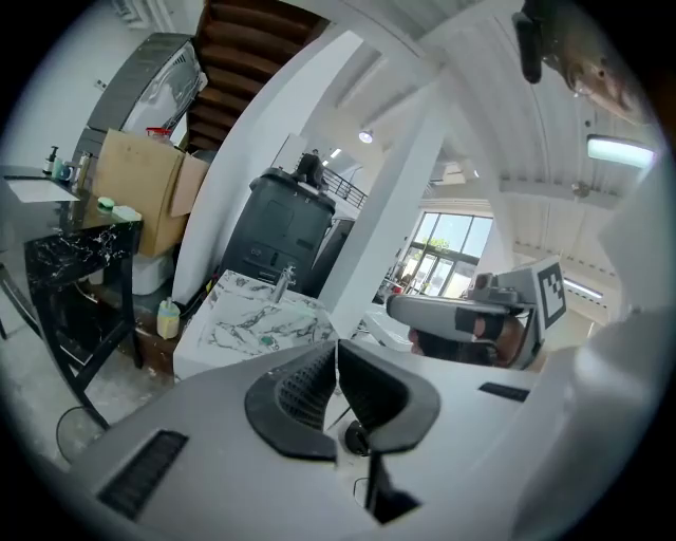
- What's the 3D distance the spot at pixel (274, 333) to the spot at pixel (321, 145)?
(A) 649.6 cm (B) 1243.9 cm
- A
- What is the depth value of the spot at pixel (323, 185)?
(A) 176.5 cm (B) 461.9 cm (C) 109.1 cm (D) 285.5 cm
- C
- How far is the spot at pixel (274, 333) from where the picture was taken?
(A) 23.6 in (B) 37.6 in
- A
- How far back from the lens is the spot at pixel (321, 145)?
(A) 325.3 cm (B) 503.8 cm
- B
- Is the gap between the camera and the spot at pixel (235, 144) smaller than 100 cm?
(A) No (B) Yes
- B
